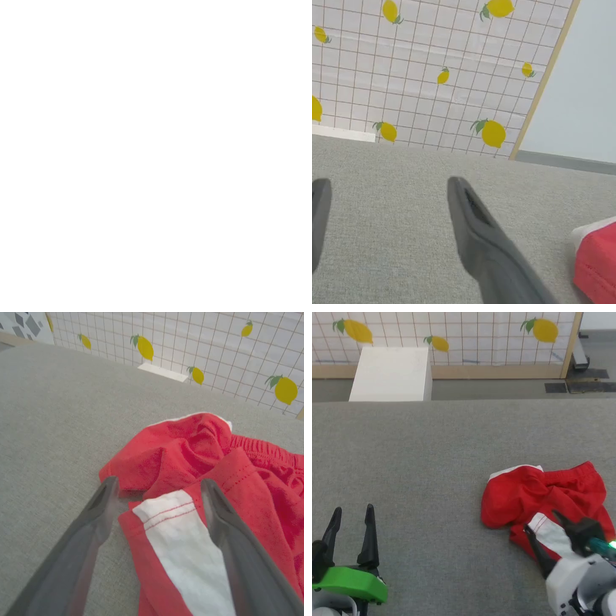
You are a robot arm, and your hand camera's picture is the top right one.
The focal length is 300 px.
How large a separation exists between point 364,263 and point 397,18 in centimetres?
74.6

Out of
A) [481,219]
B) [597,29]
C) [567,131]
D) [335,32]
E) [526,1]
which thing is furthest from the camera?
[567,131]

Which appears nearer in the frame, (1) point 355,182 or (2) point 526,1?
(1) point 355,182

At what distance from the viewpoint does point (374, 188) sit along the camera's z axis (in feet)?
1.082

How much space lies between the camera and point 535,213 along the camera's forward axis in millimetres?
379

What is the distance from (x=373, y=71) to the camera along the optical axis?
861 millimetres

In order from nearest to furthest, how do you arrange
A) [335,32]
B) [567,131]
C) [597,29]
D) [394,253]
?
[394,253] < [335,32] < [597,29] < [567,131]

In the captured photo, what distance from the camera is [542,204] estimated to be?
40.2 cm

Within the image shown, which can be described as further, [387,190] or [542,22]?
[542,22]

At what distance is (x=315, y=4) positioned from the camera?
739mm

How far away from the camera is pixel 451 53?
89.5 centimetres

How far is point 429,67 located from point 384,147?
52.8 centimetres

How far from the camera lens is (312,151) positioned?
369 millimetres

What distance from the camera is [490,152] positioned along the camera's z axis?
1068 millimetres

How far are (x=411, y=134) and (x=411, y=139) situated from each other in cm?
1.8

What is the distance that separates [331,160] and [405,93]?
0.590 metres

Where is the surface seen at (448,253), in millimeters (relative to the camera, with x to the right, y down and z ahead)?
(-14, 92, 277)

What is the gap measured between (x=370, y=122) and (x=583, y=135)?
851mm

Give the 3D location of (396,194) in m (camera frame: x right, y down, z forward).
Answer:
(-0.074, 0.047, 0.331)

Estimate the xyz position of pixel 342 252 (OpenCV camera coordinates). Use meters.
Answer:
(-0.101, 0.086, 0.237)

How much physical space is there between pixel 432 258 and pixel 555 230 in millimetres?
156

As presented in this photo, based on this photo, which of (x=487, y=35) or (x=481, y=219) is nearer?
(x=481, y=219)

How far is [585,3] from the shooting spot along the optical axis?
1091mm
